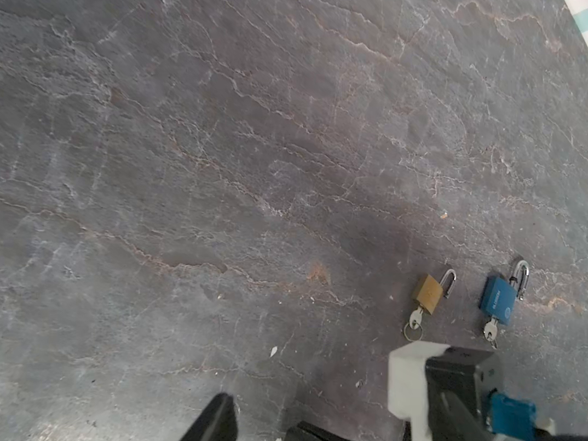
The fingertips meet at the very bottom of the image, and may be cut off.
Relative to the hand, does the blue padlock at pixel [505, 292] fall on the left or right? Answer: right
How far ahead of the fingertips, along the approach axis, is the blue padlock at pixel [505, 292] in centimeters? Just the number. Answer: 22.7
